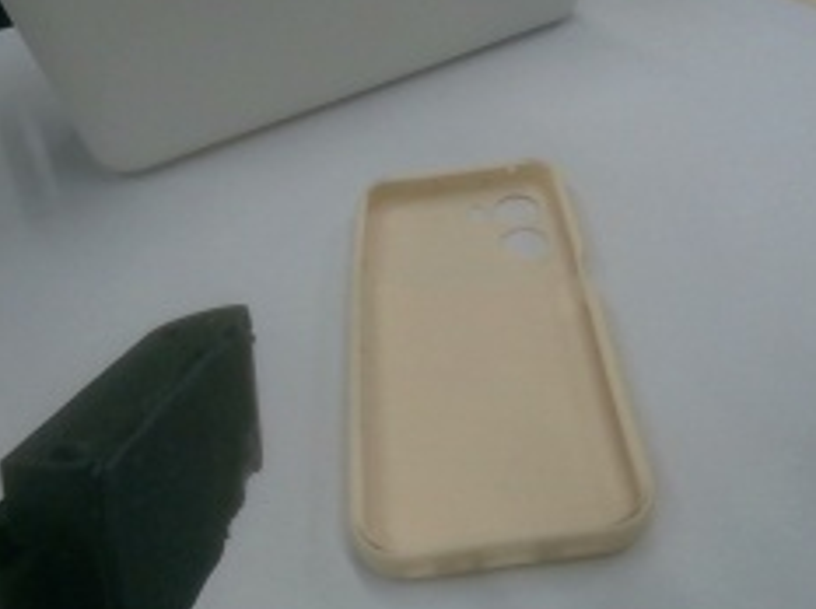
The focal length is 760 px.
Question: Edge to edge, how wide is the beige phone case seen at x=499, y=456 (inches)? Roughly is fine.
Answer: 3 inches, roughly.

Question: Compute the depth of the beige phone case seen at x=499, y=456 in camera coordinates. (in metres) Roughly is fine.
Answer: 0.22 metres or so.

